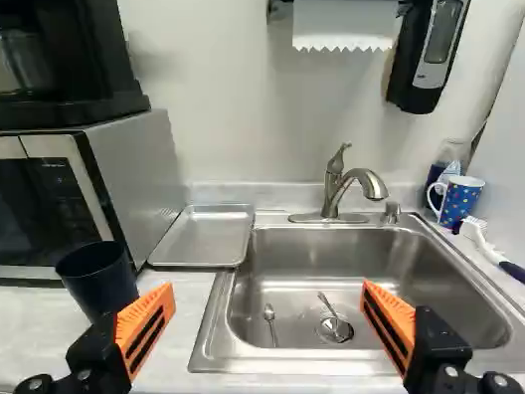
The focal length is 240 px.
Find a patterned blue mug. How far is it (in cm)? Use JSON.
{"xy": [462, 189], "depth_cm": 65.3}
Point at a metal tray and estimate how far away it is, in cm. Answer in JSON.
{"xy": [209, 236], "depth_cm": 70.1}
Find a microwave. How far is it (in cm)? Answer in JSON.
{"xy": [28, 196], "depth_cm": 39.9}
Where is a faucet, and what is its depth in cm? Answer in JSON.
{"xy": [337, 183], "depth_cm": 66.9}
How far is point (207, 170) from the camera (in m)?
0.809
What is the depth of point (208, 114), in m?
0.719
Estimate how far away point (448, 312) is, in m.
0.599
